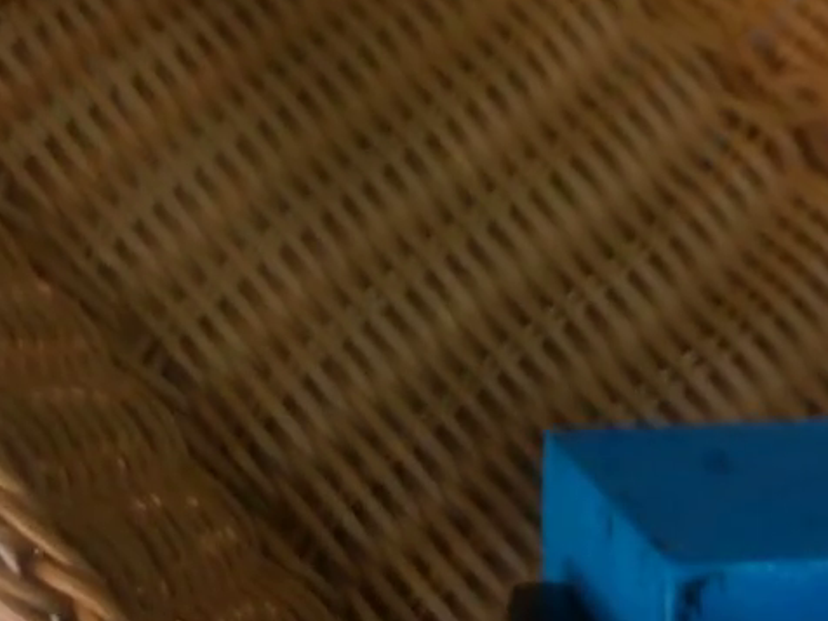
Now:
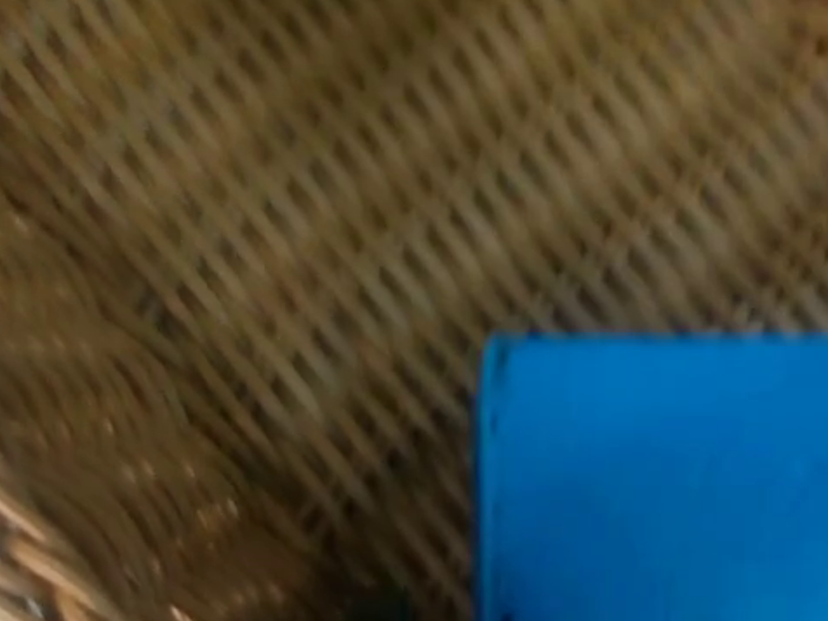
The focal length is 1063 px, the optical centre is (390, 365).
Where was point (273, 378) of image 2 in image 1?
[267, 418]
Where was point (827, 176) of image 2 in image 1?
[759, 243]
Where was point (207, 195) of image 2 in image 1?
[209, 261]
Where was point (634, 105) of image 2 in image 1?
[588, 179]
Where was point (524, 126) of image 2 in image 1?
[491, 200]
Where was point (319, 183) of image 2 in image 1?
[309, 250]
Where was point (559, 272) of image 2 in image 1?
[525, 324]
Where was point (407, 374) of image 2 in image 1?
[389, 419]
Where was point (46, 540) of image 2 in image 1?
[69, 562]
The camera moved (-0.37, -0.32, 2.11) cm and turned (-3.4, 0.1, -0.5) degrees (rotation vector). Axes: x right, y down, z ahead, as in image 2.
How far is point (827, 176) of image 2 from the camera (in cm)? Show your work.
Match in image 1: (759, 243)
Lens distortion: small
Corrected for the turn = (759, 243) rotated by (3.4, -0.1, 0.5) degrees = (761, 182)
Shift in x = 761 − 827 = -66 px
Pixels from centre = 761 − 390 = 371 px
Depth = (focal length × move right − pixels from centre × move ahead) ÷ shift = (1063 × (-0.37) − 371 × 2.11) ÷ (-66) = (-393.31 − 782.81) ÷ (-66) = -1176.12 ÷ (-66) = 17.8 cm
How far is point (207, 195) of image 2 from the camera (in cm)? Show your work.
Match in image 1: (209, 261)
Lens distortion: small
Corrected for the turn = (209, 261) rotated by (3.4, -0.1, 0.5) degrees = (207, 195)
Shift in x = 207 − 207 = 0 px, too small to triangulate
Depth ≈ 19.1 cm
